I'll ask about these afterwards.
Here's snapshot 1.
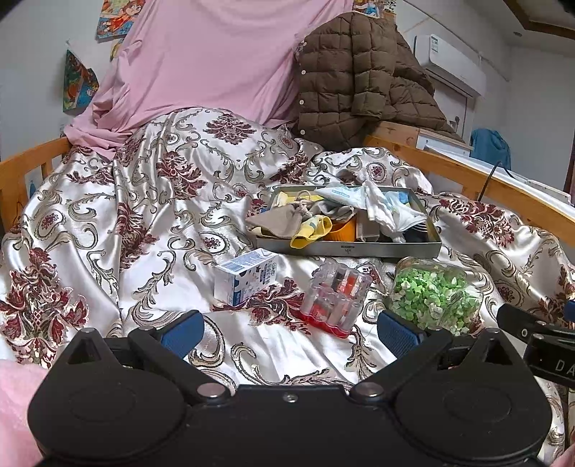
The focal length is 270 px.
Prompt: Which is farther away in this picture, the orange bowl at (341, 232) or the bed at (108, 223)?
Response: the orange bowl

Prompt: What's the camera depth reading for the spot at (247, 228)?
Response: 22.2 inches

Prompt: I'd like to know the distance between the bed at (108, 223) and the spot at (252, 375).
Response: 13.8 inches

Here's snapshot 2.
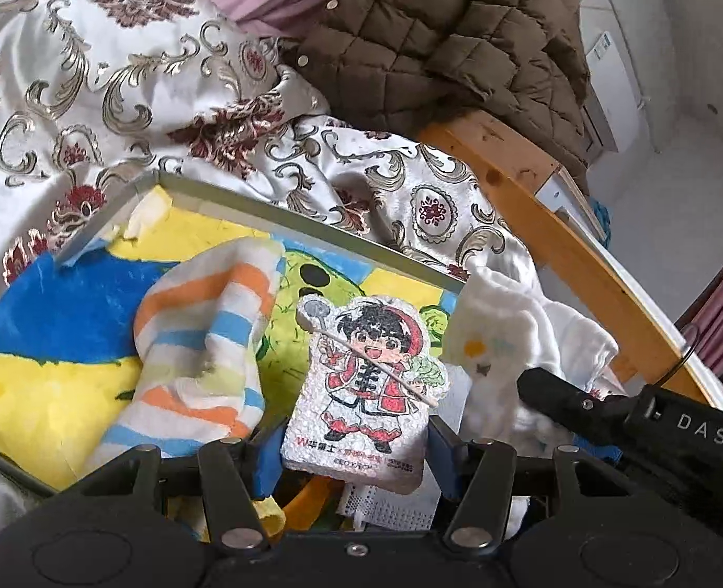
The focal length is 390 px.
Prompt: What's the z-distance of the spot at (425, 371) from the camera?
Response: 5.8 inches

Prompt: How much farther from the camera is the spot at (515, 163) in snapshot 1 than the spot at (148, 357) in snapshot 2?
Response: 76.7 inches

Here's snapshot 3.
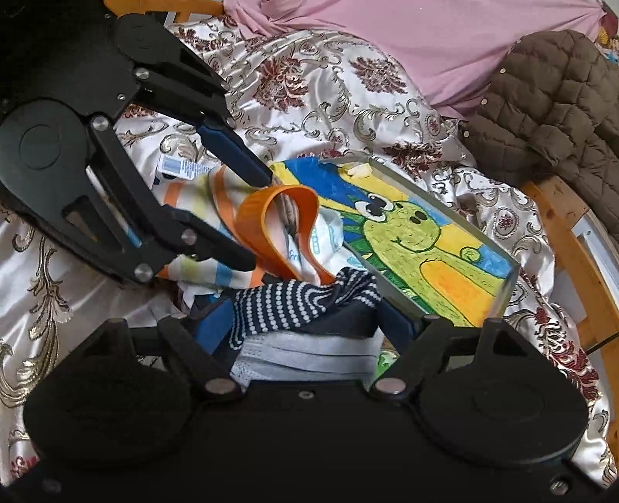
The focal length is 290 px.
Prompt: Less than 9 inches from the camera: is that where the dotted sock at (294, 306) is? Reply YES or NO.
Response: YES

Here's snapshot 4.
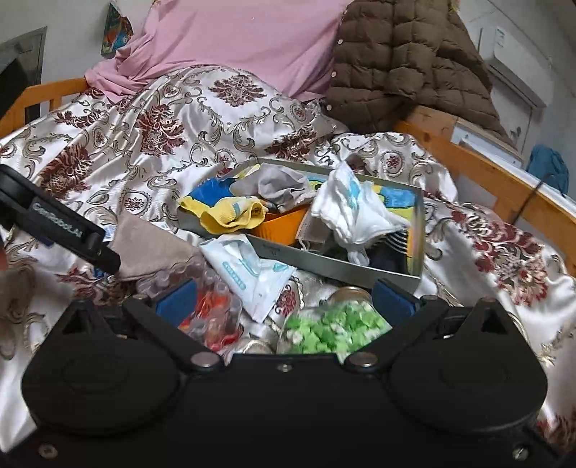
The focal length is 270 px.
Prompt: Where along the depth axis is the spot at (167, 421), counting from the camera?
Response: 1.5 inches

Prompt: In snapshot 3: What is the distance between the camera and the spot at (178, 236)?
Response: 4.3 inches

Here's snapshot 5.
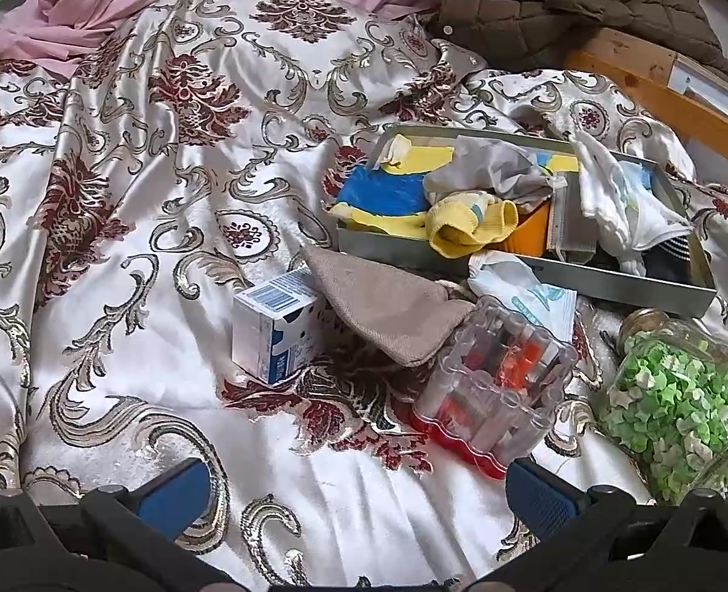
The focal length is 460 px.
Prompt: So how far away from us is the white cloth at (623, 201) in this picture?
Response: 14.0 inches

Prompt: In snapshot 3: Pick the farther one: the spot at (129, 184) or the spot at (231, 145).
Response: the spot at (231, 145)

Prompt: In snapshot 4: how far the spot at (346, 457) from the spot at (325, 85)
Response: 49.6 inches

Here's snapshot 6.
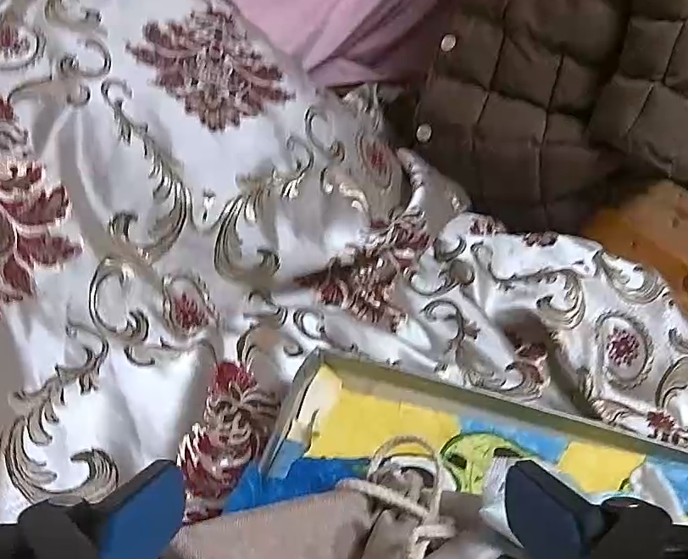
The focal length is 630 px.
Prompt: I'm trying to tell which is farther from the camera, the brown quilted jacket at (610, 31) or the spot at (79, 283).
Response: the brown quilted jacket at (610, 31)

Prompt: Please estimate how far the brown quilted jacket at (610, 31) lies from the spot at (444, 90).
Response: 9.9 inches

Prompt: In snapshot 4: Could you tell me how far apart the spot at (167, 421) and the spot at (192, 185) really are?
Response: 21.8 inches

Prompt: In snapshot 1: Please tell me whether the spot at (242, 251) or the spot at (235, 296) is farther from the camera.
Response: the spot at (242, 251)

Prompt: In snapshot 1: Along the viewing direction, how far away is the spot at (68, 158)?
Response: 23.9 inches

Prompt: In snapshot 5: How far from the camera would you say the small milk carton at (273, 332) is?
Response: 10.6 inches

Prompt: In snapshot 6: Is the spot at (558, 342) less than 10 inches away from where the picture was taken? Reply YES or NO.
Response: NO

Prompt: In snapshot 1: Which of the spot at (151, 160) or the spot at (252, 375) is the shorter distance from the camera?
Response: the spot at (252, 375)

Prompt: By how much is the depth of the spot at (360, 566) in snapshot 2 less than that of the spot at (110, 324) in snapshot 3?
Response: 1.1 inches

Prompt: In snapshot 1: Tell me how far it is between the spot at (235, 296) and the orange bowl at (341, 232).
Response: 9.1 inches

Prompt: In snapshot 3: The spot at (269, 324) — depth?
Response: 5.2 inches

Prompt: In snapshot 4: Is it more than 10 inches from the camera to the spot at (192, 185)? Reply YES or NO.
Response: YES

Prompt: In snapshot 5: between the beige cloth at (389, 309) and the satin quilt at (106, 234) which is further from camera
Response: the satin quilt

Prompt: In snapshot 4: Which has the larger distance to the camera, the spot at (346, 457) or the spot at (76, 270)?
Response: the spot at (76, 270)

